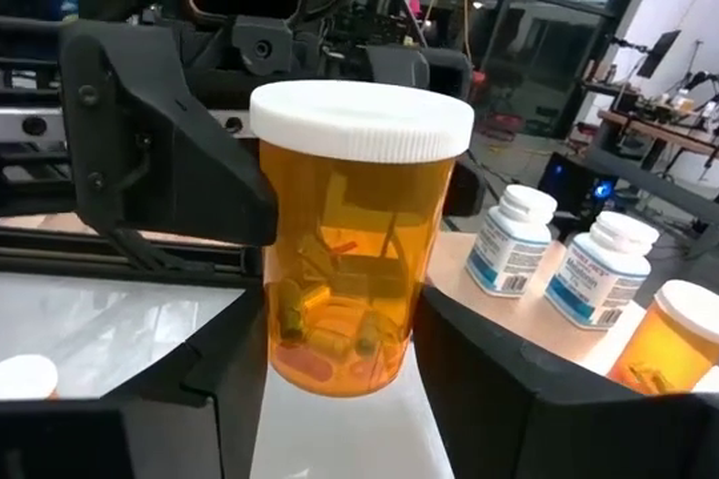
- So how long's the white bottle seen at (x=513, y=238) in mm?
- Probably 89 mm.
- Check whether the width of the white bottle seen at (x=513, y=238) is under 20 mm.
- No.
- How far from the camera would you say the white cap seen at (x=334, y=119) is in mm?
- 80 mm.
